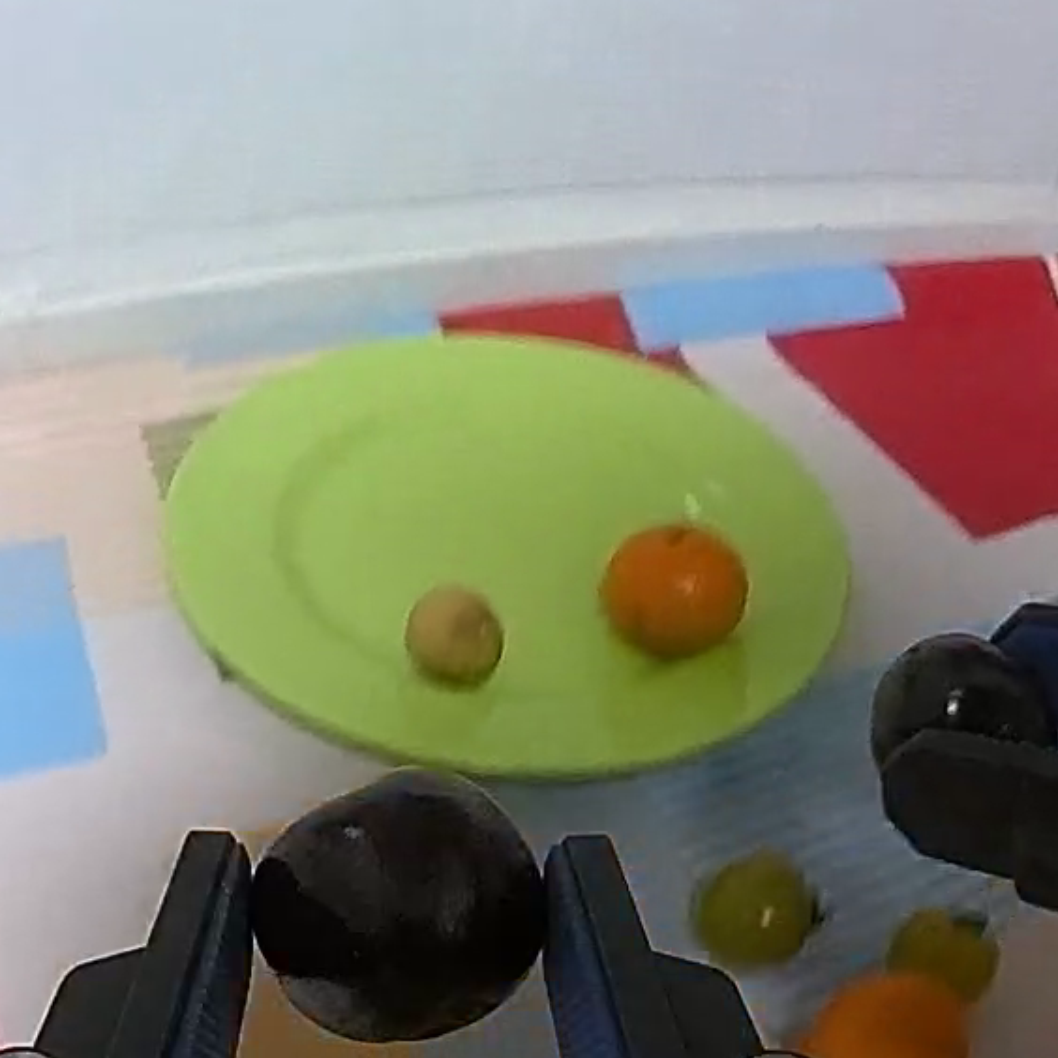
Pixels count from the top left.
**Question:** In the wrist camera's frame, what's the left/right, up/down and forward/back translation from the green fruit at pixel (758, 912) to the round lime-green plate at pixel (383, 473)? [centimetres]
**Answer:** Left: 8.8 centimeters, up: 11.3 centimeters, forward: 15.3 centimeters.

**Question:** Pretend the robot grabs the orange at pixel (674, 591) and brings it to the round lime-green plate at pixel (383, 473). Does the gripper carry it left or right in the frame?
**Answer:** Left.

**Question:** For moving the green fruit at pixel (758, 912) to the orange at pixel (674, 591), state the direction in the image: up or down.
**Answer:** Up.

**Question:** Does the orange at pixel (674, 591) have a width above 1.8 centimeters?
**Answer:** Yes.

